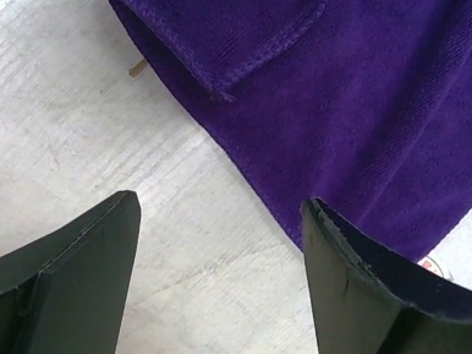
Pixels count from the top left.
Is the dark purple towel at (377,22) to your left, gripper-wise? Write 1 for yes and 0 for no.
0
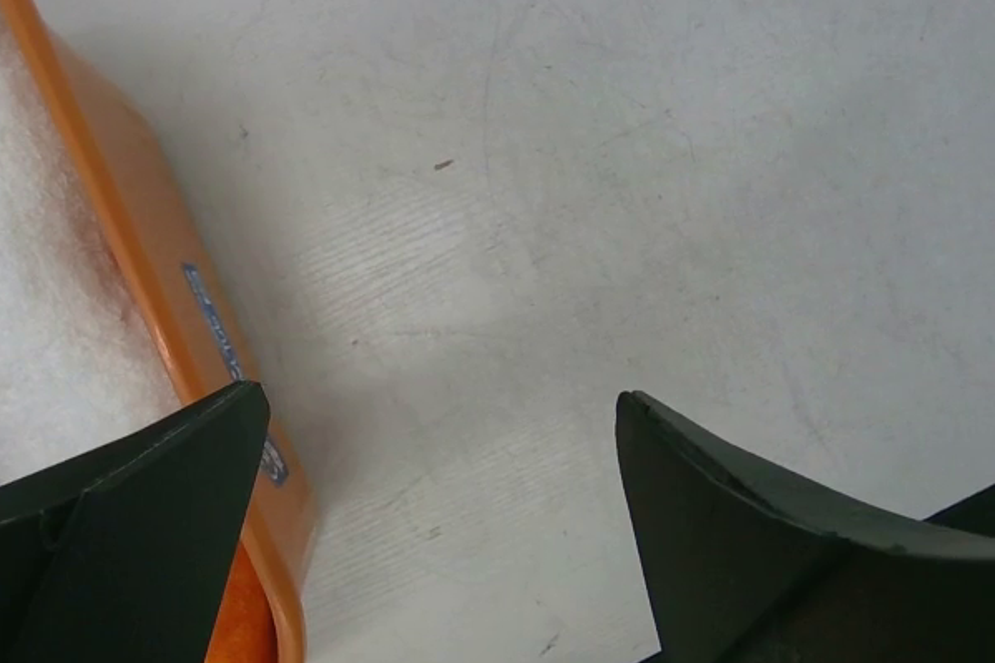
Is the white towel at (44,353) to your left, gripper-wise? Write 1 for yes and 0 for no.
1
